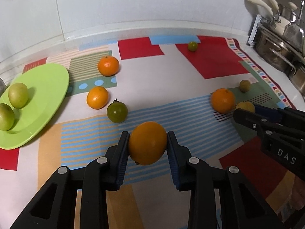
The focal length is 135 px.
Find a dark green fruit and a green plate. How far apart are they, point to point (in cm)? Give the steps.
Dark green fruit: at (117, 112), depth ≈ 16.8 cm
Green plate: at (39, 101), depth ≈ 19.4 cm
Gap in the image plane ≈ 16.5 cm
Depth gap = 19.4 - 16.8 = 2.6 cm
Straight-line distance = √(gap in the image plane² + depth gap²) = √(16.5² + 2.6²) = 16.7 cm
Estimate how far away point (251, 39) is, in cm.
41.9
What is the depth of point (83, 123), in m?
0.177
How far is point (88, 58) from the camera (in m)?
0.286
